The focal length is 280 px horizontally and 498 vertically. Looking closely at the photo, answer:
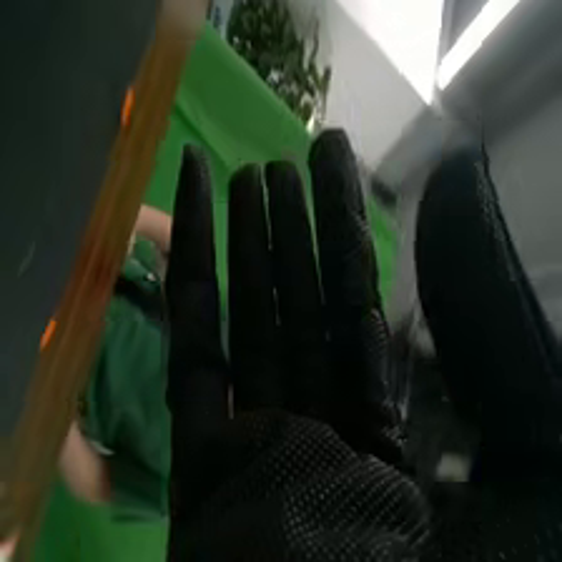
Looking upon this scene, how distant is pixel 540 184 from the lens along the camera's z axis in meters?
2.734

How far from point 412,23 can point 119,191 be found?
3181 mm

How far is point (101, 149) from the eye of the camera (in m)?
0.282

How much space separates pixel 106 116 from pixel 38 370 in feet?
0.486

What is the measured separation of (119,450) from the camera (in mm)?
808

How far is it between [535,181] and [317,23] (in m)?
2.375

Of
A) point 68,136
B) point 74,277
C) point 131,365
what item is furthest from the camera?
point 131,365

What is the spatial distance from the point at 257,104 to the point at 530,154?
298.0 centimetres

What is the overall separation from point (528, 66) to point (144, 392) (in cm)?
362.2

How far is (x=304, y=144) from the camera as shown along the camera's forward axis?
148.4cm

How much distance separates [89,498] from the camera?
0.787 meters

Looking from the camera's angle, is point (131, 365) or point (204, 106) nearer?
point (131, 365)

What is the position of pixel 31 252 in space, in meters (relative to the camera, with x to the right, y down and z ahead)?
(-0.192, -0.012, 0.214)

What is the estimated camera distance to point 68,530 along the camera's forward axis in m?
1.025

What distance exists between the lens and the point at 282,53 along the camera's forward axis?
294.6 centimetres

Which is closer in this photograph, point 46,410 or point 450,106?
point 46,410

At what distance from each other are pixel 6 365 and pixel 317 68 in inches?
127.65

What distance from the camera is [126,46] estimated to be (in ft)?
0.928

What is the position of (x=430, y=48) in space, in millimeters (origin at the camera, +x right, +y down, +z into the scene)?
(1500, -1326, 2877)

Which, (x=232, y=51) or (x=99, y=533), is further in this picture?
(x=232, y=51)

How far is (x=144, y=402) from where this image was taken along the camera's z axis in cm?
81.1

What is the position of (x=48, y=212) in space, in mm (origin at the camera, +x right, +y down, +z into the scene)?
(-186, -30, 223)

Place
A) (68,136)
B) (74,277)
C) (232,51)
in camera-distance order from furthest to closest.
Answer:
(232,51) > (74,277) > (68,136)
